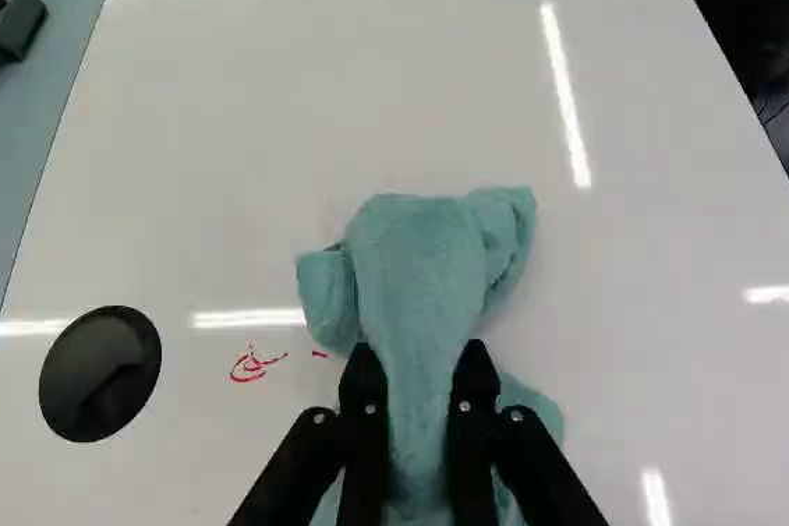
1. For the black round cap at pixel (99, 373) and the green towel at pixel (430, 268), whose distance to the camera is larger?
black round cap
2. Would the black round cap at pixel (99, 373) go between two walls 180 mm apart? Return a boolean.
True
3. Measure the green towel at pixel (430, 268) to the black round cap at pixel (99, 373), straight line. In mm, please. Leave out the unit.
246
